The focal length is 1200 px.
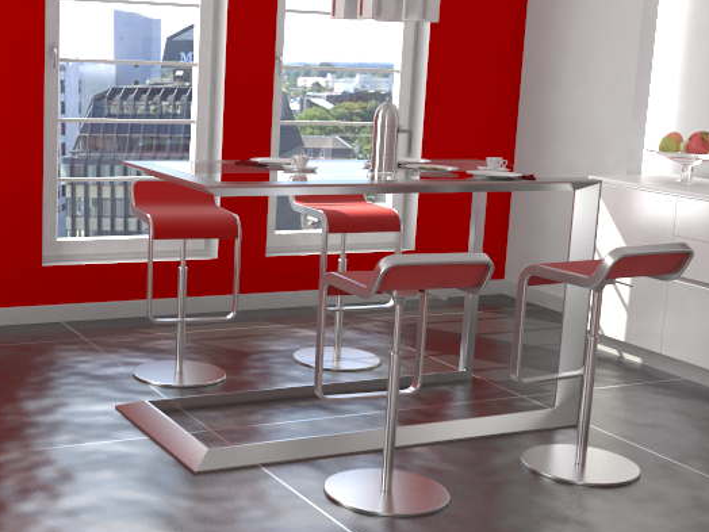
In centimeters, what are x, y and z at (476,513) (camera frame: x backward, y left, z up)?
(-395, -39, -80)

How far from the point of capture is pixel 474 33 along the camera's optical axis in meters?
7.20

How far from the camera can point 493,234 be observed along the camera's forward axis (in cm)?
755

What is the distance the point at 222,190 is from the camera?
3.99 meters

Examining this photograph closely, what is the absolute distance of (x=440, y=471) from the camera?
4319 millimetres

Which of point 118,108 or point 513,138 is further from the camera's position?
point 513,138

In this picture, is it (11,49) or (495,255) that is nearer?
(11,49)

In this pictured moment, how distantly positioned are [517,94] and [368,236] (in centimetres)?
127

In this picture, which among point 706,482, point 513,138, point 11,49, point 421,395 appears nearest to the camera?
point 706,482

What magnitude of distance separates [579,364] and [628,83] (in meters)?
2.30

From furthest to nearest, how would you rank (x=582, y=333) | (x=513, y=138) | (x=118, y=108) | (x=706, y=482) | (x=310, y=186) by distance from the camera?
(x=513, y=138)
(x=118, y=108)
(x=582, y=333)
(x=706, y=482)
(x=310, y=186)

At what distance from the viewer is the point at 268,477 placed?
413 cm

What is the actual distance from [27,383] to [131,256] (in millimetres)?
1556

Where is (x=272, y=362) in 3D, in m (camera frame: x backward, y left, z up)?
(-5.65, 0.39, -0.45)

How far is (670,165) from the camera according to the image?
266 inches

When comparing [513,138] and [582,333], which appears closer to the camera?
[582,333]

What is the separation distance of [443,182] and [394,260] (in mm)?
867

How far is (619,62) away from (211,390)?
3.08 m

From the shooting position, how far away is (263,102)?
6565mm

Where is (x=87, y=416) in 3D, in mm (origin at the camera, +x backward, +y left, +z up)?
(-4643, 1050, -592)

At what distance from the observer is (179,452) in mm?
4254

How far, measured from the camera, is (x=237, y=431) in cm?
460

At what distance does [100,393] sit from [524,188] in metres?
1.92
